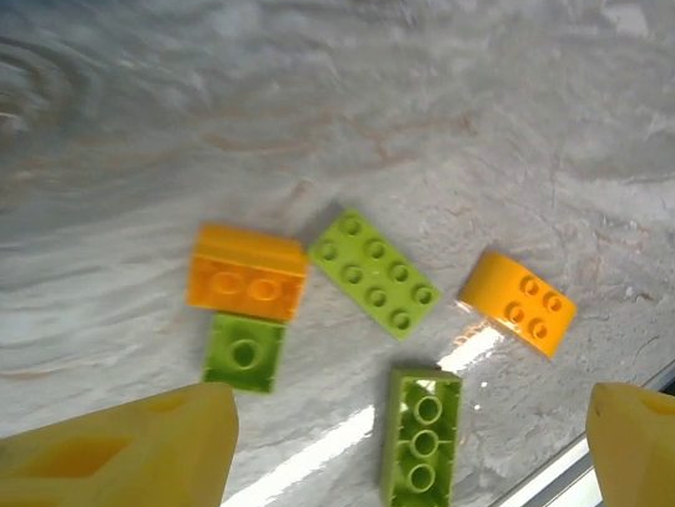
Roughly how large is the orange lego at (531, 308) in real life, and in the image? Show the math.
Real span ~ 5.8 cm
Edges: (473, 271), (564, 329)
Apparent span = sqrt((564 - 473)**2 + (329 - 271)**2) = 108 px
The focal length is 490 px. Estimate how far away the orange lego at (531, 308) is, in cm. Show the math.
Distance = focal length * real span / apparent span = 490 * 5.8 / 108 = 26.3 cm
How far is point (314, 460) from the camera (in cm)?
24.0
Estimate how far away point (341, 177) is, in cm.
25.1
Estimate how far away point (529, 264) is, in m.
0.278
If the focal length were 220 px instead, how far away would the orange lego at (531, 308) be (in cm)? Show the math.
Distance = focal length * real span / apparent span = 220 * 5.8 / 108 = 11.8 cm
